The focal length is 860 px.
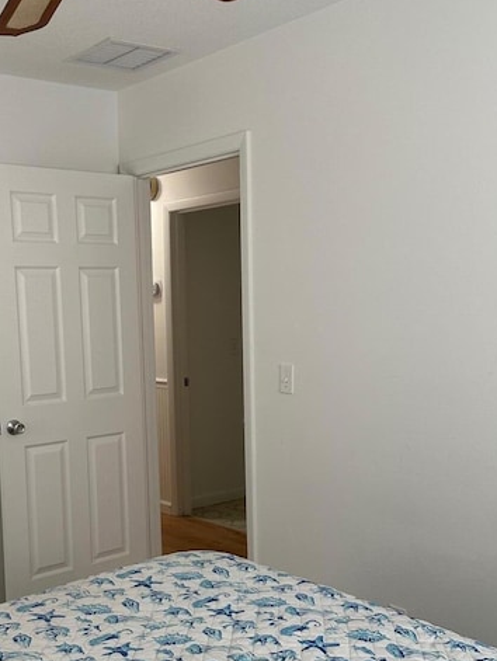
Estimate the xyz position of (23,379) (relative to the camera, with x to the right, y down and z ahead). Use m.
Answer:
(-0.99, 0.21, 3.72)

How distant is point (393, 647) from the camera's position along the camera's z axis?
6.20 feet

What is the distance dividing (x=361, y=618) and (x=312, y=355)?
1.38 m

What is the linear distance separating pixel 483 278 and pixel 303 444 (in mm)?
980

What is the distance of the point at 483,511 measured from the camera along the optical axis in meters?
2.79

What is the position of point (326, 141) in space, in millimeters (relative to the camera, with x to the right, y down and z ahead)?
(277, -683, 3266)

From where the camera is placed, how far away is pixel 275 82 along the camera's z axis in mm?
3445

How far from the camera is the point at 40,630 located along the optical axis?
202cm

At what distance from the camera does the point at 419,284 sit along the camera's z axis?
2.96 m

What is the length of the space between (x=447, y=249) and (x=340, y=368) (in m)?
0.60

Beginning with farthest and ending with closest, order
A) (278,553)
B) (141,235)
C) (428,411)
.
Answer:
(141,235)
(278,553)
(428,411)

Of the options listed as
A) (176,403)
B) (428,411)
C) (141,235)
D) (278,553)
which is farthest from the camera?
(176,403)

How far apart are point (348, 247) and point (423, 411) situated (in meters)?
0.66

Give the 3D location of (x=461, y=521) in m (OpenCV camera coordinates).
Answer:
(0.69, 0.62, 2.85)

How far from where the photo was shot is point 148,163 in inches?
162

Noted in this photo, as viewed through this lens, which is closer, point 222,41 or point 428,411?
point 428,411

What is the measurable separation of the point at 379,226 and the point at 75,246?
1507 mm

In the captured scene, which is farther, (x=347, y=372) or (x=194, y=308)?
(x=194, y=308)

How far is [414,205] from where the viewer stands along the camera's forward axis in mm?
2976

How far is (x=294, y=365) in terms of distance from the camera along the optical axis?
3.39 meters

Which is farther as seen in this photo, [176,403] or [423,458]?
[176,403]

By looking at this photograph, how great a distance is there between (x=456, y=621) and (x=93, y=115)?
2796 millimetres

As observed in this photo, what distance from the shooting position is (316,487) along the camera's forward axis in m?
3.32
